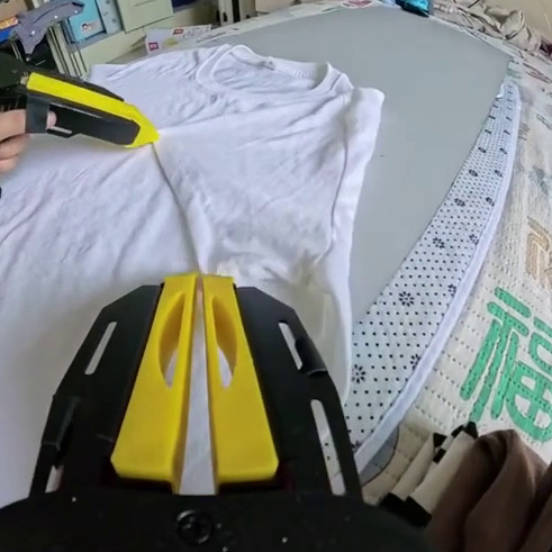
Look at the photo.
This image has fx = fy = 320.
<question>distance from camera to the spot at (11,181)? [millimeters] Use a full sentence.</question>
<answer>In camera coordinates, the spot at (11,181) has a depth of 256 millimeters.</answer>
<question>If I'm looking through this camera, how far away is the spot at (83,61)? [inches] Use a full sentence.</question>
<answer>The spot at (83,61) appears at a camera distance of 59.0 inches.</answer>
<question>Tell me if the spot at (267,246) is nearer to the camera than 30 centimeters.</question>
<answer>yes</answer>
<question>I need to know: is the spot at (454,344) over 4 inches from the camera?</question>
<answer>yes</answer>
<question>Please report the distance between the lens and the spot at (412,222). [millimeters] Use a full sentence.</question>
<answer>The camera is separated from the spot at (412,222) by 259 millimeters.</answer>
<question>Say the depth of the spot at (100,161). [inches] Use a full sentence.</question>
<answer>The distance between the lens and the spot at (100,161) is 10.8 inches.</answer>
